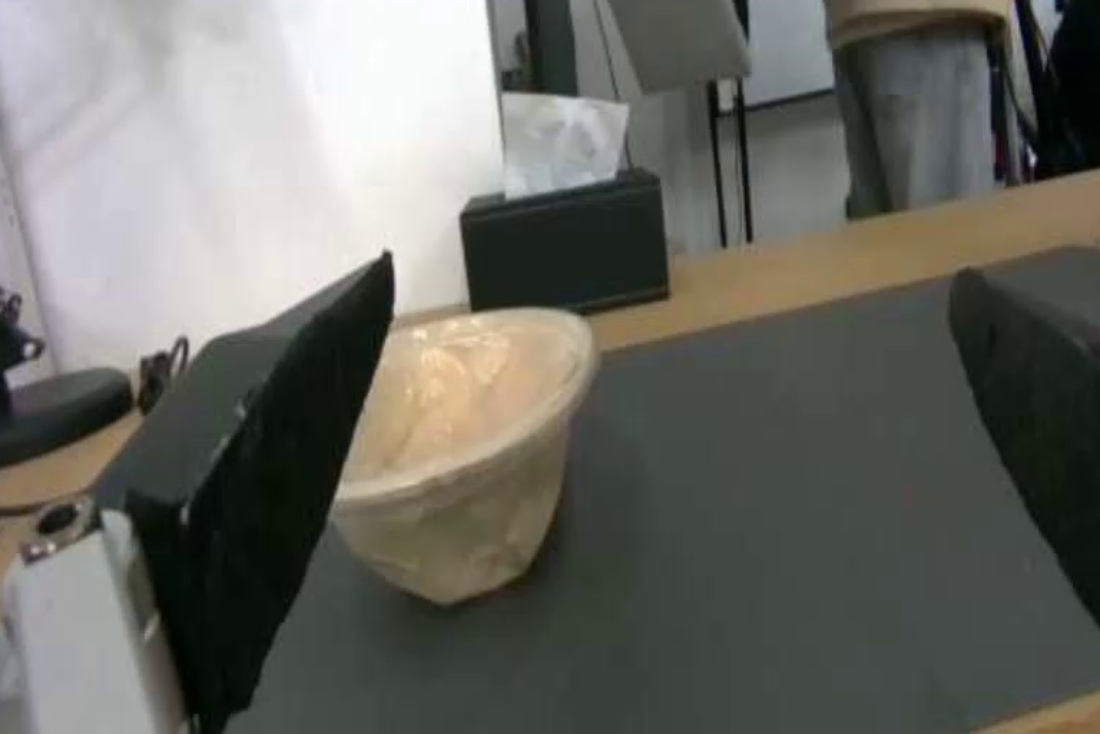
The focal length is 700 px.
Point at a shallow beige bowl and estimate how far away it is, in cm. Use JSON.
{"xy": [451, 480], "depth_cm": 25.9}
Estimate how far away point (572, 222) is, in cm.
68.1
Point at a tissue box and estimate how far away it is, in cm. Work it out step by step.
Pixel: (585, 251)
Edge pixels: (465, 267), (663, 232)
Apparent span = √((663 − 465)² + (267 − 232)²) = 201 px
Real span ≈ 19.5 cm
Depth = focal length × real span ÷ apparent span = 700 × 19.5 ÷ 201 = 67.9 cm
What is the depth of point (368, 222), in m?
0.82
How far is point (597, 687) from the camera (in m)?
0.28
